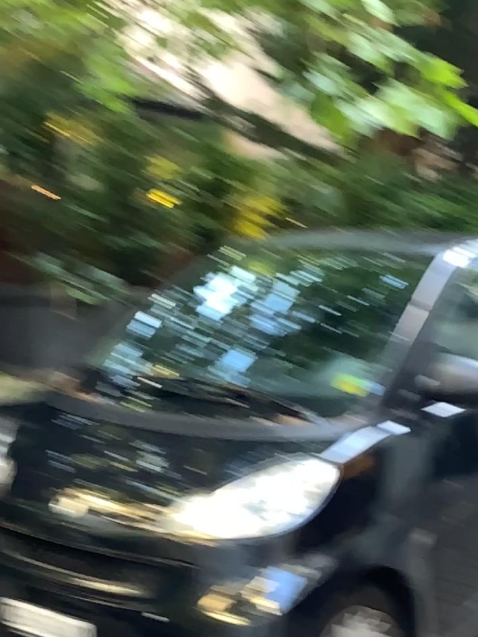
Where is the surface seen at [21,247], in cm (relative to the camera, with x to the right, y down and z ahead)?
(-85, -28, 432)

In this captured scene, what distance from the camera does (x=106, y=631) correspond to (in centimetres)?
275

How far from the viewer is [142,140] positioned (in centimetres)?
473

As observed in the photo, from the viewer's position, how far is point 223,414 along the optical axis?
2996mm

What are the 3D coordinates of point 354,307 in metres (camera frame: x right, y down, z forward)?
(0.49, -0.05, 4.58)

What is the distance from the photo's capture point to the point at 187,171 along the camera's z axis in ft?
16.5

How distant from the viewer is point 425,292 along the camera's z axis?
3.53 metres

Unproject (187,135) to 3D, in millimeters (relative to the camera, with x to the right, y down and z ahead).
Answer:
(-230, -834, 4991)

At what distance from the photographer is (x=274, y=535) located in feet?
8.84

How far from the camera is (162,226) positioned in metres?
4.95

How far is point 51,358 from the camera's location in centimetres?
403

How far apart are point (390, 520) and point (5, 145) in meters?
2.11

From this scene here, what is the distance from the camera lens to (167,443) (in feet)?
9.56
